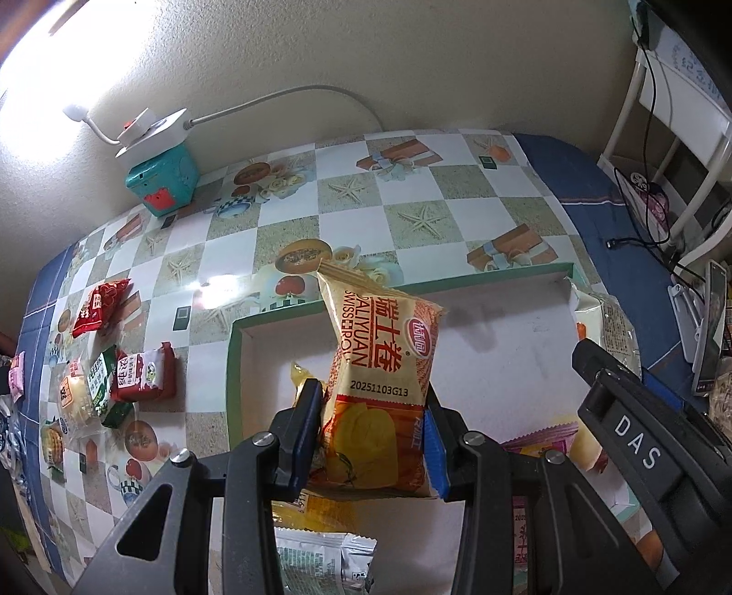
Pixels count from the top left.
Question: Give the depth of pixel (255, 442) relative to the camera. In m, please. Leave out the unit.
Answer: 0.07

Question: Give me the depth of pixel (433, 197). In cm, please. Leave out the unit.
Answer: 27

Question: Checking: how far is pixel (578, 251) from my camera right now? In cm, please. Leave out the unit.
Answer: 23

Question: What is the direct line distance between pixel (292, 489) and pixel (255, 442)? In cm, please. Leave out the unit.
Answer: 2

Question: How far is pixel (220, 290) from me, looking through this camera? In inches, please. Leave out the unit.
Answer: 9

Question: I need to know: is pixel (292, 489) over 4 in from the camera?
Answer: No.

